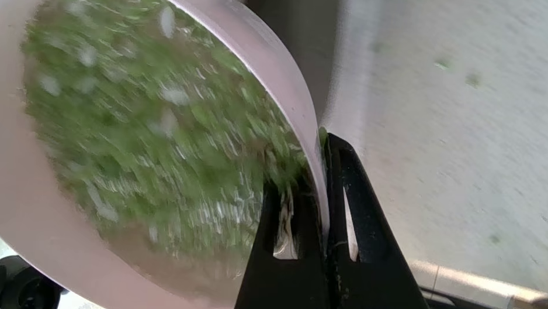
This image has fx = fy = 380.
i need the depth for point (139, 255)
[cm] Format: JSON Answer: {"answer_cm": 19.0}
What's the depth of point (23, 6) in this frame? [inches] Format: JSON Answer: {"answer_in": 5.7}
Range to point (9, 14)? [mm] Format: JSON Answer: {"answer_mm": 145}
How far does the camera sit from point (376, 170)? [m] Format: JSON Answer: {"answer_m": 0.414}
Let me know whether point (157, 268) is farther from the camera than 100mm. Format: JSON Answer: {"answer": true}
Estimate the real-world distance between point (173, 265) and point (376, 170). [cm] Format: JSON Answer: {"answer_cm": 28.3}
